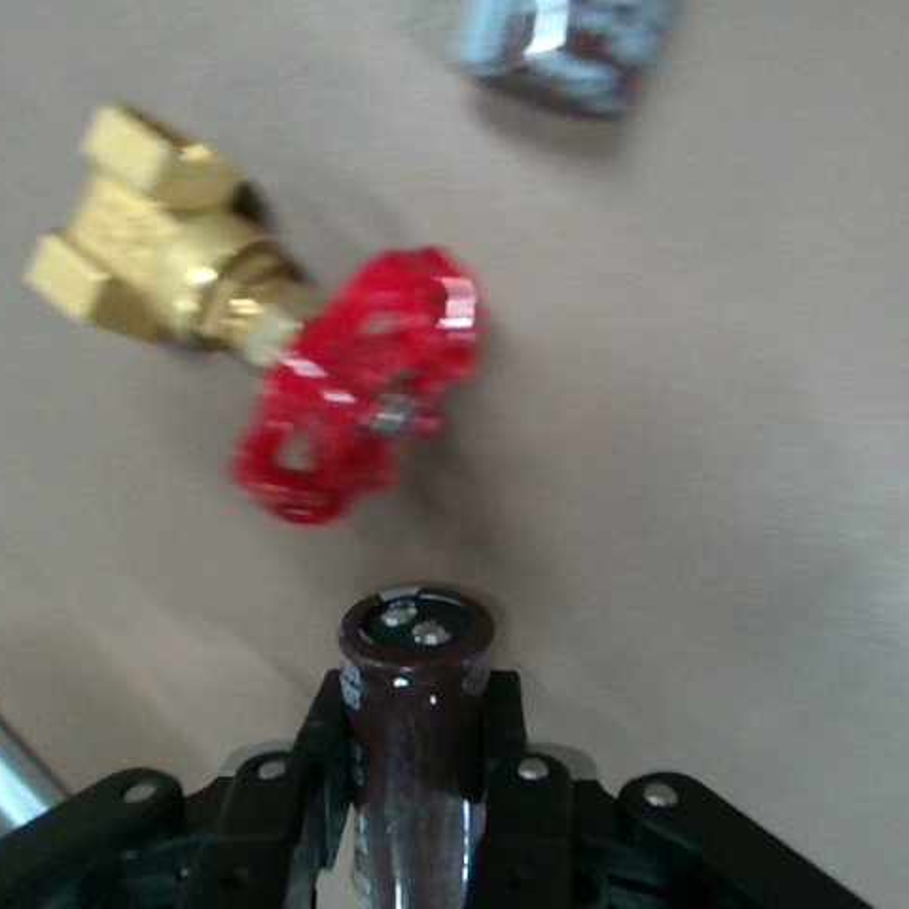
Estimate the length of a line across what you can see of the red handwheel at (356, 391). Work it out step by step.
True span ≈ 4.9 cm
Edge pixels: (258, 503), (464, 271)
Span in the image = √((464 - 258)² + (503 - 271)²) = 310 px
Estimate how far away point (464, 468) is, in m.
0.153
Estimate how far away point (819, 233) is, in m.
0.136
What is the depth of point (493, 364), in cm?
14.6
